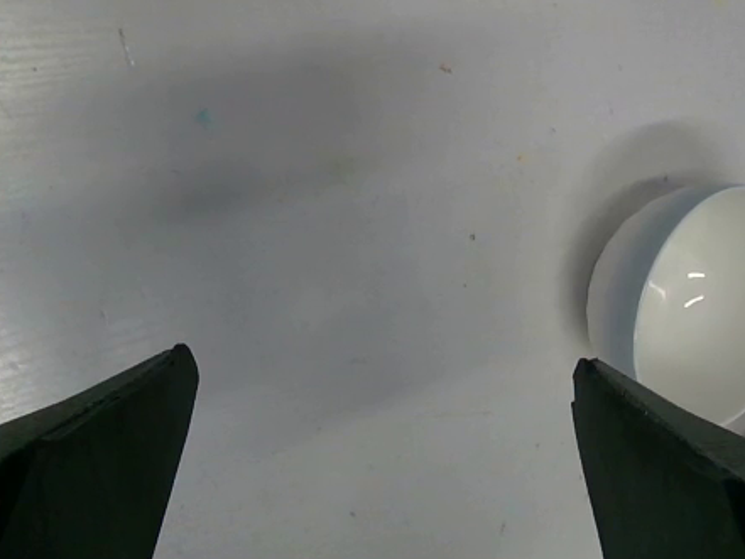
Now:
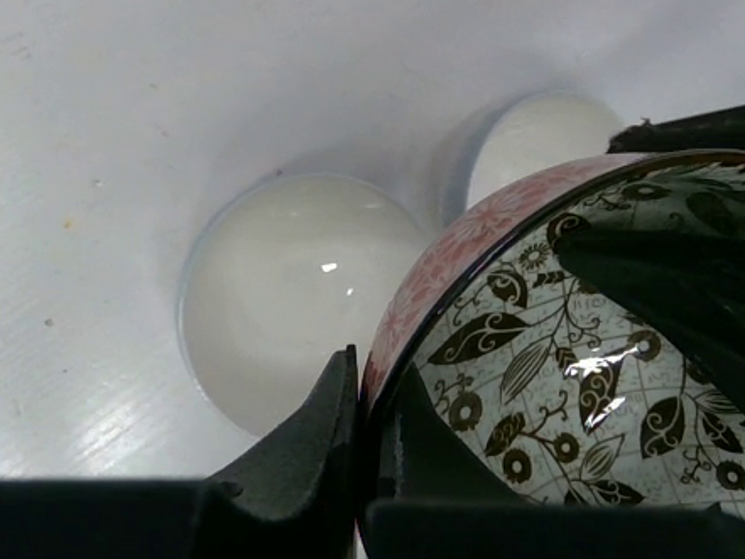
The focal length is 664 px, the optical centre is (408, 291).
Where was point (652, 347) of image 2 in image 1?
out of view
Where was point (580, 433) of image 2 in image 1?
out of view
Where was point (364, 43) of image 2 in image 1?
out of view
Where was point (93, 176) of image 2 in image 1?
[553, 124]
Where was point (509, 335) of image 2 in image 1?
out of view
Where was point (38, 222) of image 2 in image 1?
[502, 146]
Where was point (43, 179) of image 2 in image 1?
[521, 112]
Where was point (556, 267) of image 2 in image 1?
out of view
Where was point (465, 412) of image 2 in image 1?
out of view
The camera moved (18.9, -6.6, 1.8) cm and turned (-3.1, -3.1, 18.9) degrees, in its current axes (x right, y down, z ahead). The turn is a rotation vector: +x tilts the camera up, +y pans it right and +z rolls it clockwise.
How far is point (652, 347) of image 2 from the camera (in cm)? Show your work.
In image 1: out of view, so can't triangulate
Depth ≈ 18.1 cm
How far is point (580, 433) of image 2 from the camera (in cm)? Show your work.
In image 1: out of view, so can't triangulate
Depth ≈ 18.5 cm
